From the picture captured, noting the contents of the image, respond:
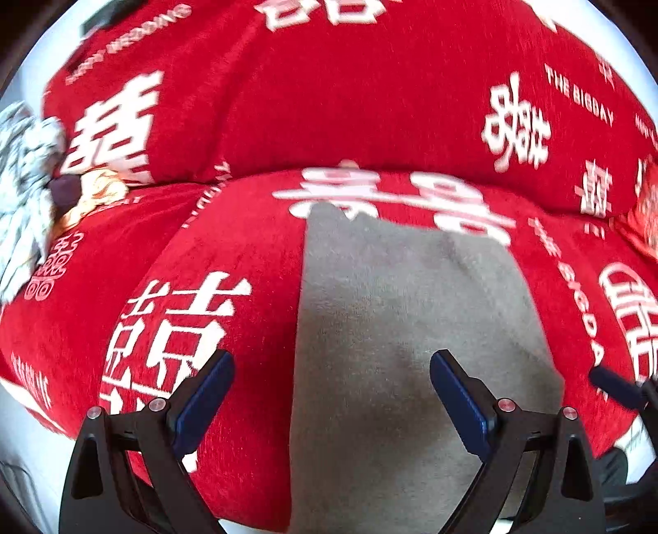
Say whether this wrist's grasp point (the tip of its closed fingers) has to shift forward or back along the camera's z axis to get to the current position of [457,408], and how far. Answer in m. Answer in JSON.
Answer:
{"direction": "back", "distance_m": 0.050}

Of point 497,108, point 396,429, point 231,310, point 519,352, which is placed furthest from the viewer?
point 497,108

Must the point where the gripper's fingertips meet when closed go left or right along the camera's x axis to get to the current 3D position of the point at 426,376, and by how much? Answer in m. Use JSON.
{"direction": "right", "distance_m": 0.057}

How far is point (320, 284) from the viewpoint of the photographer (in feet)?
0.602

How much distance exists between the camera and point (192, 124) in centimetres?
35.7

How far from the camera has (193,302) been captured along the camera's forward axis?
9.08 inches

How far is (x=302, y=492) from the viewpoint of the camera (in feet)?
0.338

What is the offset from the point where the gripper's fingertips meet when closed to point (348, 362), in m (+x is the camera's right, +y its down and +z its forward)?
(0.010, 0.014, 0.012)

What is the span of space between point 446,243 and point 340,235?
0.103 m

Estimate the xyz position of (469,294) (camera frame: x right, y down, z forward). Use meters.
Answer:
(0.109, 0.011, 0.179)

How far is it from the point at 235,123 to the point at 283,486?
20.23 inches

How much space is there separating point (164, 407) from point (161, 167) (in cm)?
53.1

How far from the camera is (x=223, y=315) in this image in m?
0.220

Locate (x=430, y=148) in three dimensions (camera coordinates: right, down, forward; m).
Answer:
(0.177, -0.234, 0.385)

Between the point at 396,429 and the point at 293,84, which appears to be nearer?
the point at 396,429

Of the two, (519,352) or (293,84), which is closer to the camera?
(519,352)

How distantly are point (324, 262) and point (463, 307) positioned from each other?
0.373 ft

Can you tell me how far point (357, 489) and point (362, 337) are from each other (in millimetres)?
93

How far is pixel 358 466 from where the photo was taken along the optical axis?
0.107 meters

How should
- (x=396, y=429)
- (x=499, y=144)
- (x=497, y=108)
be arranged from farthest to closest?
(x=499, y=144) > (x=497, y=108) > (x=396, y=429)

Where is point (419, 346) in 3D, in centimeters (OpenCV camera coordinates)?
(5.6, 4.2, 15.1)

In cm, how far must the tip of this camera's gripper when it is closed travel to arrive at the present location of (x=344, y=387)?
2.7

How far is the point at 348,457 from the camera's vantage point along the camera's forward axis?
0.362 ft

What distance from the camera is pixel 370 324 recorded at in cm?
16.1

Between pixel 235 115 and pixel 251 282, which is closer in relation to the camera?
pixel 251 282

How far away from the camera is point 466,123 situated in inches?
13.28

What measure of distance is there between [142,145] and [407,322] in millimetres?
572
